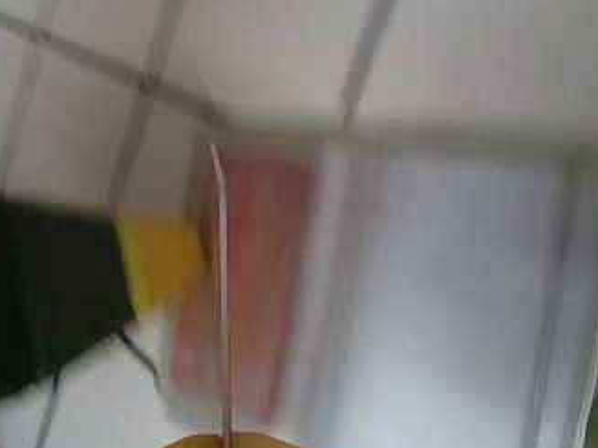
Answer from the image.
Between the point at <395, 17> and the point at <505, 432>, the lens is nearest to the point at <505, 432>.
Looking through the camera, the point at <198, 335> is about 26.0 centimeters away.
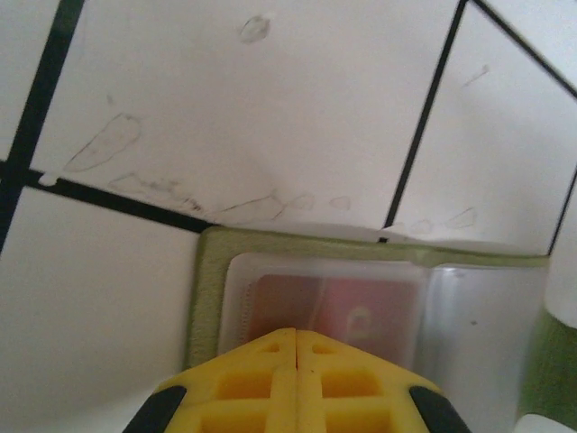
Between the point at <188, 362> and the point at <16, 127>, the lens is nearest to the point at <16, 127>.
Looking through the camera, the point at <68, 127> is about 7.5 centimeters away.
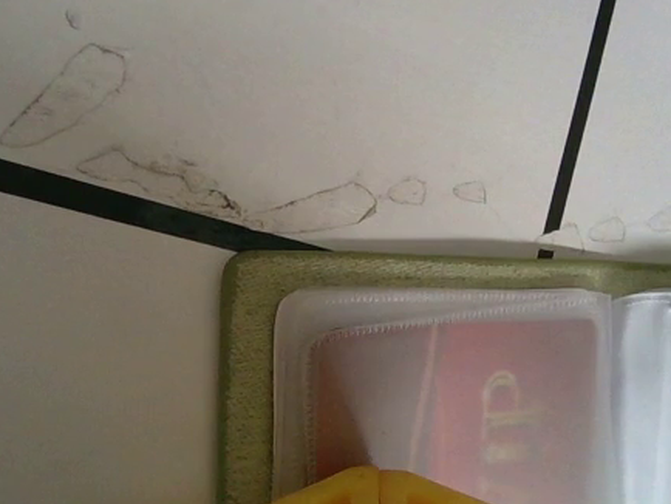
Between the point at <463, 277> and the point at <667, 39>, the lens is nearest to the point at <463, 277>.
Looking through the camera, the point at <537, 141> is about 11.4 centimeters away.
